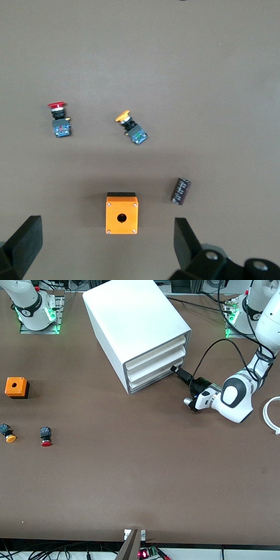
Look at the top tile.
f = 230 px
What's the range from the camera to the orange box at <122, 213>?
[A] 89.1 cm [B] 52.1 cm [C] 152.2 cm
[B] 52.1 cm
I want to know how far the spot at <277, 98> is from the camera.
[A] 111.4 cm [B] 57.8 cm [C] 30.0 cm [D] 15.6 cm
[B] 57.8 cm
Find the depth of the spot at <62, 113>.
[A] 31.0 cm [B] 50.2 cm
[B] 50.2 cm
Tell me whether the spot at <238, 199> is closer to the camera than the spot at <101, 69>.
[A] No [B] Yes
[A] No
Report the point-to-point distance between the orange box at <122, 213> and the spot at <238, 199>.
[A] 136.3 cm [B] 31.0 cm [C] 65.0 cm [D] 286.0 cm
[B] 31.0 cm
